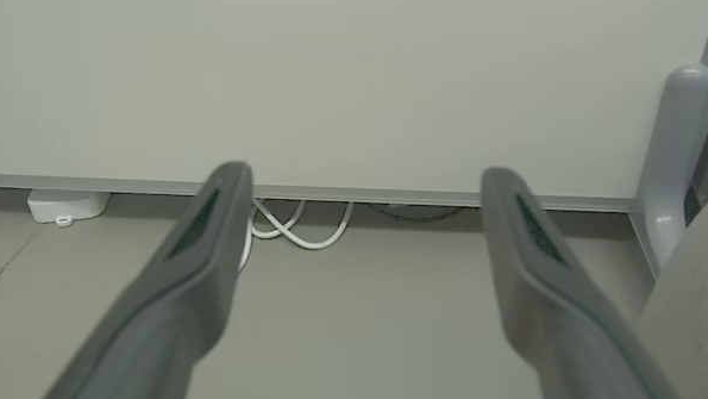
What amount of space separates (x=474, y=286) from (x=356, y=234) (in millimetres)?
158

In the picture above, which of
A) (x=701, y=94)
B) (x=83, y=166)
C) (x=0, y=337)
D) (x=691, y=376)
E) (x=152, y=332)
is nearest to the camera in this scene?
(x=152, y=332)

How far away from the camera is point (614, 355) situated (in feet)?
0.227

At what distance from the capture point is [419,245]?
70.1 cm

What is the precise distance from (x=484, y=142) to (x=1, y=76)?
52.4 centimetres

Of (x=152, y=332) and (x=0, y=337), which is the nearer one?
(x=152, y=332)

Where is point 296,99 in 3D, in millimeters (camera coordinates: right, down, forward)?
(-59, -103, 595)

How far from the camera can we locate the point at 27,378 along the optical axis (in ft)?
1.948

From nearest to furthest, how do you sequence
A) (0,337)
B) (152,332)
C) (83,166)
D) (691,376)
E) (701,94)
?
1. (152,332)
2. (691,376)
3. (701,94)
4. (0,337)
5. (83,166)

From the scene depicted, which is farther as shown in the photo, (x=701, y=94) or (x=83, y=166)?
(x=83, y=166)

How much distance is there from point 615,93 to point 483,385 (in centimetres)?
30.5

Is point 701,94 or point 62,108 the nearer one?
point 701,94

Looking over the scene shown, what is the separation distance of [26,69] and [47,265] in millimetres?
239

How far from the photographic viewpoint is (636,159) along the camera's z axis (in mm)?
590

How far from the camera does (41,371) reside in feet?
1.963

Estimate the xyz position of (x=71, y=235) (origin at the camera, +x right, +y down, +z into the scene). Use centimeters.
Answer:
(-35.9, 4.5, 75.1)

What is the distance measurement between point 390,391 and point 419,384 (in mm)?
28

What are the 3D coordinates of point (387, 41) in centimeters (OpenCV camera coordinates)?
(3.1, -14.9, 53.7)

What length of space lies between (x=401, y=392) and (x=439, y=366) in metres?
0.046

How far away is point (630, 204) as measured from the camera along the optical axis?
63.1cm

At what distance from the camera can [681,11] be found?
1.583ft

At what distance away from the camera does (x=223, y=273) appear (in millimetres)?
90

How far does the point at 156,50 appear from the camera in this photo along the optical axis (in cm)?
57.9
